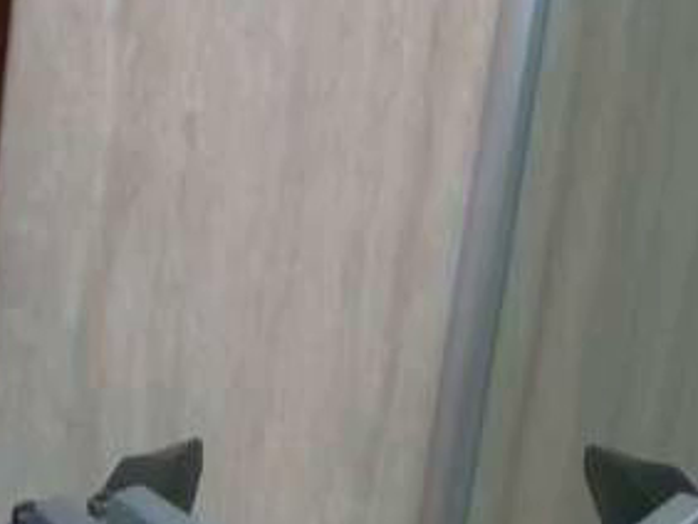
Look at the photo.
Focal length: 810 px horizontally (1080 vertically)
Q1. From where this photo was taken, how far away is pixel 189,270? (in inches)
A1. Around 24.1 inches

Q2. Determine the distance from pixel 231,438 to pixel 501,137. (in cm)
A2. Around 34.1 centimeters

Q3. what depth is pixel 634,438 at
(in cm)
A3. Around 70.8 centimeters

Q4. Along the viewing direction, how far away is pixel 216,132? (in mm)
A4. Around 606 millimeters

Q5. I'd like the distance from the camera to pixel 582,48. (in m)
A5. Around 0.759 meters

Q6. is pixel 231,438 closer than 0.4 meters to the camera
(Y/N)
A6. N

